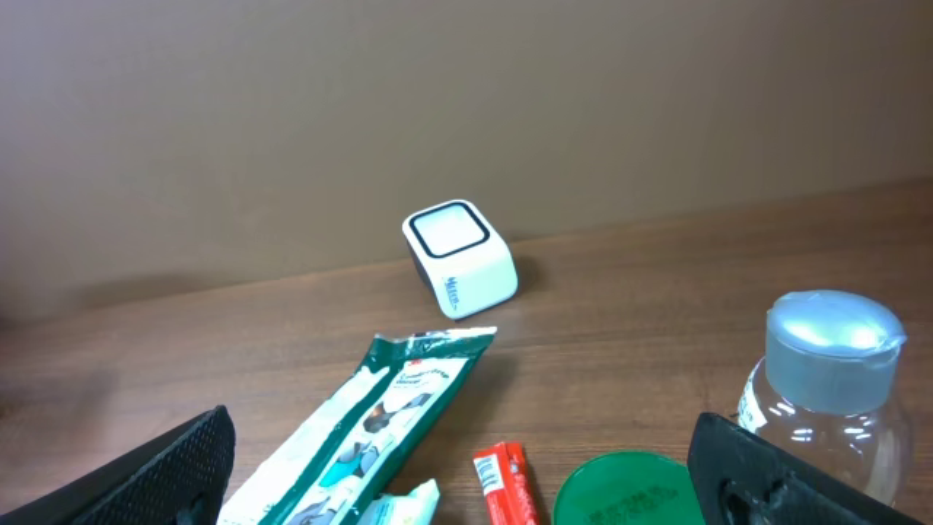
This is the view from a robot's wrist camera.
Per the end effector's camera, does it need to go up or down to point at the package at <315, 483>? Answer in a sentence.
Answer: To face the package at <315, 483> head-on, the arm should shift in its camera frame down.
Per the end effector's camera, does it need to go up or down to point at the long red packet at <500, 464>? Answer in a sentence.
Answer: To face the long red packet at <500, 464> head-on, the arm should shift in its camera frame down.
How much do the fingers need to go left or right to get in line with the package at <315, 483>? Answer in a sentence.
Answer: The horizontal offset in the image from the tool tip to the package at <315, 483> is 0.095 m to the left.
